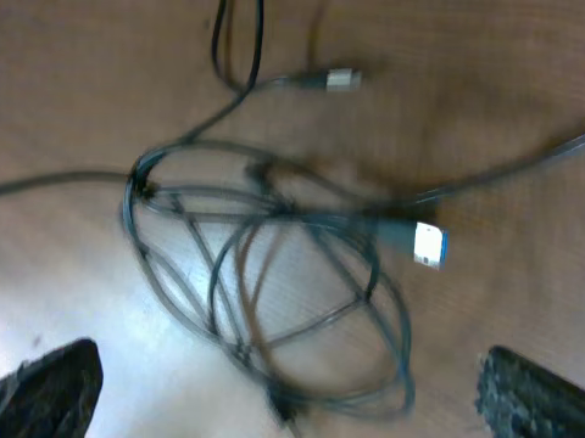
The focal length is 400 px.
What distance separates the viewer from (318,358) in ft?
0.752

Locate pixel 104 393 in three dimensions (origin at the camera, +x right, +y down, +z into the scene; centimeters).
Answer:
(-17.9, 16.6, 37.4)

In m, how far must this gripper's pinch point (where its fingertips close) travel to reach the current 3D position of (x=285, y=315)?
0.146

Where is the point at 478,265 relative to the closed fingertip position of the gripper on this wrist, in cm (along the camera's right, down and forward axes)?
(8.2, -1.4, 7.9)

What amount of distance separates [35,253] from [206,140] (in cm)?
27.9

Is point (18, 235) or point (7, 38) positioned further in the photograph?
point (18, 235)

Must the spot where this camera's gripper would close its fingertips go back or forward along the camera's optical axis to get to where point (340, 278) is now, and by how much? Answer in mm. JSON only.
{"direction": "forward", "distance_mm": 119}

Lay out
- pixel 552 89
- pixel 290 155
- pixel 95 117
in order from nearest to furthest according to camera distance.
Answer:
pixel 552 89 < pixel 290 155 < pixel 95 117

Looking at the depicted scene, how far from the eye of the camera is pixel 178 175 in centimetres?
27.5

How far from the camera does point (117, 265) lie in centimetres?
33.1

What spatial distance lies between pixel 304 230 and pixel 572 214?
4.92 inches

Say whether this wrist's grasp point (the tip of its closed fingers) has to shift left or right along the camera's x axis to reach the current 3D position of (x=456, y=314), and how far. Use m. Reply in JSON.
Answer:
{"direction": "right", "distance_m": 0.076}

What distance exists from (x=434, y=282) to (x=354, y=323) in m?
0.050

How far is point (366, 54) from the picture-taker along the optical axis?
190 mm

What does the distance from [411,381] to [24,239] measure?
1.370 ft

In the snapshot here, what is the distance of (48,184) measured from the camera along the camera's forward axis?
1.241ft

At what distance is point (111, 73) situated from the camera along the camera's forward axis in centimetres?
30.2

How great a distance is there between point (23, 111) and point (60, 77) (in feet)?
0.256

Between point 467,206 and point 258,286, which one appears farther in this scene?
point 258,286

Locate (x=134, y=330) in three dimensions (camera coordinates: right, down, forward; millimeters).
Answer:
(-132, 93, 330)

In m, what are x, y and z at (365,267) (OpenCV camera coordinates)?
(0.038, 0.025, 0.205)

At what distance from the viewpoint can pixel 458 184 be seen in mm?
174

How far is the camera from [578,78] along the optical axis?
146 millimetres

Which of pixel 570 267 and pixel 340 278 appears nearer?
pixel 570 267

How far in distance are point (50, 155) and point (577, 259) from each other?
1.341 feet

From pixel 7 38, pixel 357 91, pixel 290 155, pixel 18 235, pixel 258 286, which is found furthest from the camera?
pixel 18 235

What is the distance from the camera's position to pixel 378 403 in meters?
0.211
